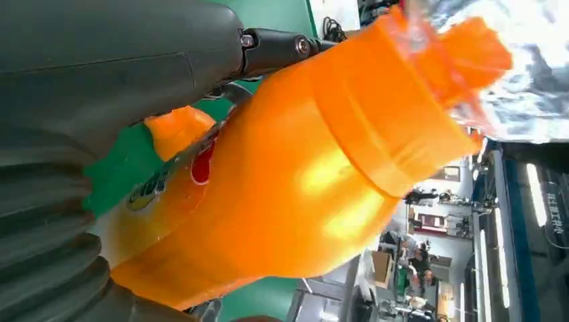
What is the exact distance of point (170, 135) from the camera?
323 millimetres

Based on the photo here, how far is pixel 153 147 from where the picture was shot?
0.35 meters

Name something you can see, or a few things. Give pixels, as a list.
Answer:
- bottle [323,168]

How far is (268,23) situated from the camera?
0.60 meters

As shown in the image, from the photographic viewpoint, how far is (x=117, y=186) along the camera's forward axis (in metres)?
0.30
